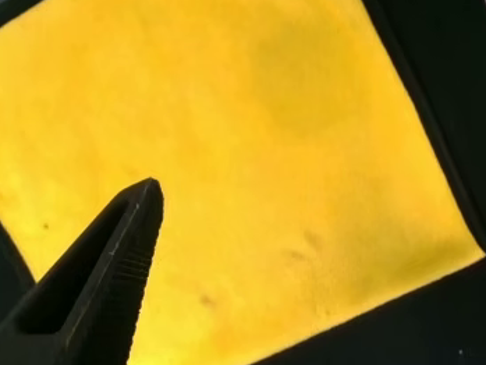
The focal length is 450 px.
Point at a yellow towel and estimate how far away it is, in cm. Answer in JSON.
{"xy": [226, 92], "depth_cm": 28.6}
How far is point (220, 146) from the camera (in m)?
0.291
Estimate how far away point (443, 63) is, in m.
0.279
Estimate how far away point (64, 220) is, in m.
0.303
